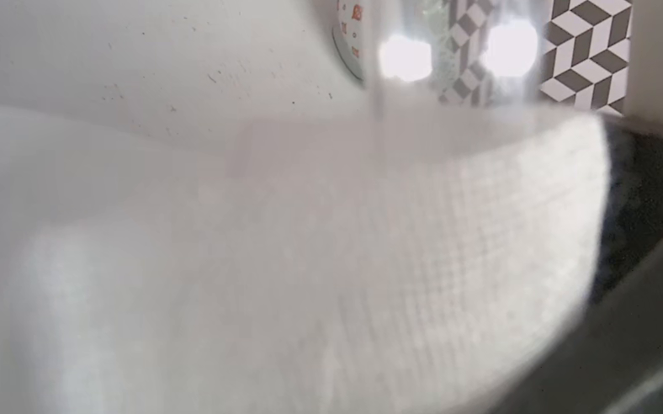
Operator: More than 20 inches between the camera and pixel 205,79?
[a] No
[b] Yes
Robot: [a]
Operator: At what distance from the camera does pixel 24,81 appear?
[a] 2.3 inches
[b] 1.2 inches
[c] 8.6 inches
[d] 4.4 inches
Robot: [c]
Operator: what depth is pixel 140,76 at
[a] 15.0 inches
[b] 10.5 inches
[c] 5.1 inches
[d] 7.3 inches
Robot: [b]
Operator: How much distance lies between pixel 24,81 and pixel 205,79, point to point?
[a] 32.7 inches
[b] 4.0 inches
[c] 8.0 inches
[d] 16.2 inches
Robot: [b]
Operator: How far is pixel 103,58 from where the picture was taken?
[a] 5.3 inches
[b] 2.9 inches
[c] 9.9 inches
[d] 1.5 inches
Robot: [c]
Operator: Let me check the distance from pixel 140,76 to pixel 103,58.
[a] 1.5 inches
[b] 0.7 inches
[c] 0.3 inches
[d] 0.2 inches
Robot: [b]
